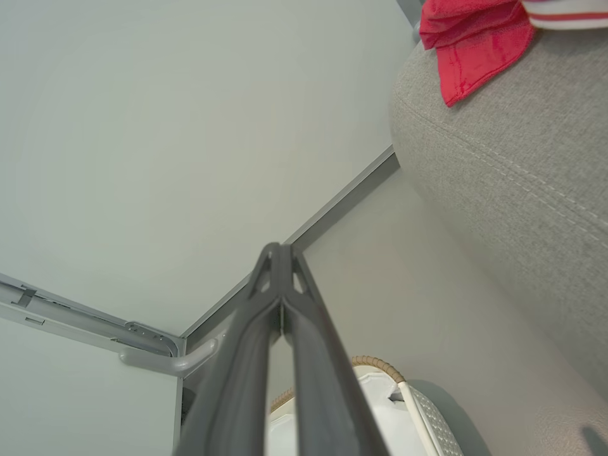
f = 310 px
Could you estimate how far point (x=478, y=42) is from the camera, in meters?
0.249m.
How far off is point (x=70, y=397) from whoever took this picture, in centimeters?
57.1cm.
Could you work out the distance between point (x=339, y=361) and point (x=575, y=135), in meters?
0.198m.
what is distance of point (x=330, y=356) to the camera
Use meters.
0.066m.
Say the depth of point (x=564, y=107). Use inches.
7.4in.
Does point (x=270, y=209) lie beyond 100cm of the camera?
No.
